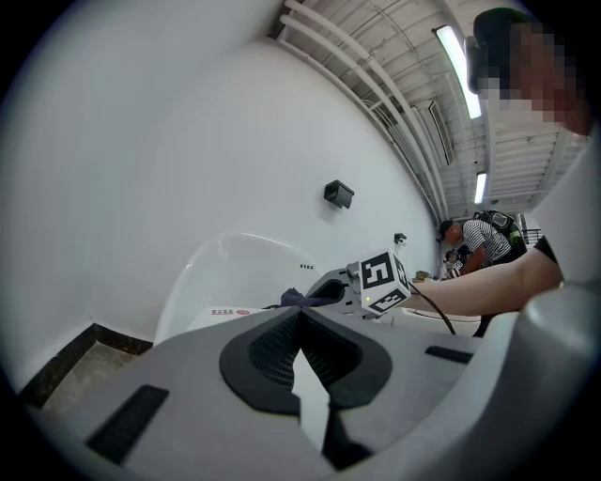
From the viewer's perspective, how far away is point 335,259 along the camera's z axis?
880mm

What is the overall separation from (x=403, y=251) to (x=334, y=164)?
1.374m

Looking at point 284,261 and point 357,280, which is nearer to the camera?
point 357,280

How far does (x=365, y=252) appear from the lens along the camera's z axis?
1065 millimetres

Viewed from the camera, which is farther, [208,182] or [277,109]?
[277,109]

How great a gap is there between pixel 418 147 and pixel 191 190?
2.803 metres

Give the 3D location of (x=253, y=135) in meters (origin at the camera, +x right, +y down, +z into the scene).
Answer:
(-0.253, -0.548, 0.633)

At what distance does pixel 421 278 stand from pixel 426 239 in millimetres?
1043

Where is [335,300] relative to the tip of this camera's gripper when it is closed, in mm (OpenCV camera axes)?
(59, 64, 144)

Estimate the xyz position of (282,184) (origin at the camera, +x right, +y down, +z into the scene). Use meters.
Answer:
(-0.098, -0.285, 0.711)

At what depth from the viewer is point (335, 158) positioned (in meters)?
0.954

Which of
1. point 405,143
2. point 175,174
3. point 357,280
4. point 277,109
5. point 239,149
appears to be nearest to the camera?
point 357,280

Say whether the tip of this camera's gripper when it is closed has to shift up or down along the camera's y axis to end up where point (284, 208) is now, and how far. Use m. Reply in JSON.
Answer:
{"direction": "up", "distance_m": 0.211}

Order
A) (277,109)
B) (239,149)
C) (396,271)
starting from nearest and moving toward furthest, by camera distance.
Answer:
1. (396,271)
2. (239,149)
3. (277,109)

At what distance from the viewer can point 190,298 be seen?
0.200 m

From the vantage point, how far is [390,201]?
55.23 inches

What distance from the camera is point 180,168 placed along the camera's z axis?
0.456m

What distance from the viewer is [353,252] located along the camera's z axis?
98.0cm

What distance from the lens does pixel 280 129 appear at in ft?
2.362

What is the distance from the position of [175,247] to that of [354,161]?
134.3cm

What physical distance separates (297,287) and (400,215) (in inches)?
69.74

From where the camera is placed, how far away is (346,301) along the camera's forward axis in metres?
0.236

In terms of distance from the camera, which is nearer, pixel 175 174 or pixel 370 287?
pixel 370 287

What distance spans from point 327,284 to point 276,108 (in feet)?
3.439

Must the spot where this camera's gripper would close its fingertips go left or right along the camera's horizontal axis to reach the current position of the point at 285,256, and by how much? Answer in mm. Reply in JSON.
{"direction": "left", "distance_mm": 53}

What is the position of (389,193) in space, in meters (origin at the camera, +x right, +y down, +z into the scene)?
(1.000, -0.510, 1.414)

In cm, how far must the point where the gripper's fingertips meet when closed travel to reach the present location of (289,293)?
17.8
